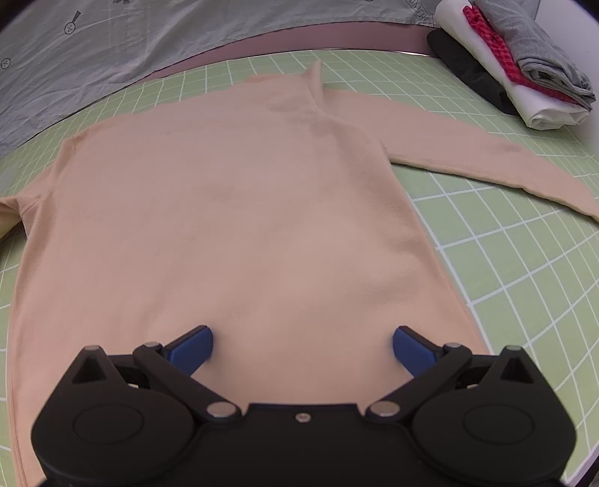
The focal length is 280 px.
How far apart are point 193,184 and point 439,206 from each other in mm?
203

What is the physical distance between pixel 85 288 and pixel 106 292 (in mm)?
25

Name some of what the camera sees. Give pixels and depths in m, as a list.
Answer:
- green gridded mat (523, 262): 0.182 m
- peach sweater (232, 209): 0.196 m

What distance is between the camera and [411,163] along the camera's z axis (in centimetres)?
23.1

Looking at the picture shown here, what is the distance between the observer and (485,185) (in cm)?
22.7

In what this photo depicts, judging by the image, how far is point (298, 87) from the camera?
302 millimetres

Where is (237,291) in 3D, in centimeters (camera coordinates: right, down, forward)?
(-4.0, 1.8, 16.2)

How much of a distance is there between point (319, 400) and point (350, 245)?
0.100 meters

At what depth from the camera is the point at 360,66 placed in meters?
0.375

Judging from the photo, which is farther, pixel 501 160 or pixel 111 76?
pixel 111 76

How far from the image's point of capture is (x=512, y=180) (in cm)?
23.1

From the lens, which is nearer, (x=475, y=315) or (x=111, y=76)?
(x=475, y=315)

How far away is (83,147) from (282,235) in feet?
1.088

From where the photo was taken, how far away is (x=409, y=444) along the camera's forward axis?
44mm

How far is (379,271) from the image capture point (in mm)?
175

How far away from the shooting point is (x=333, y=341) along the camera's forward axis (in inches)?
5.86

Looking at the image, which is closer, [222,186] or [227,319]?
[227,319]

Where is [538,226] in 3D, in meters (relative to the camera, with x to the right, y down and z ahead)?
(0.231, -0.033, 0.203)
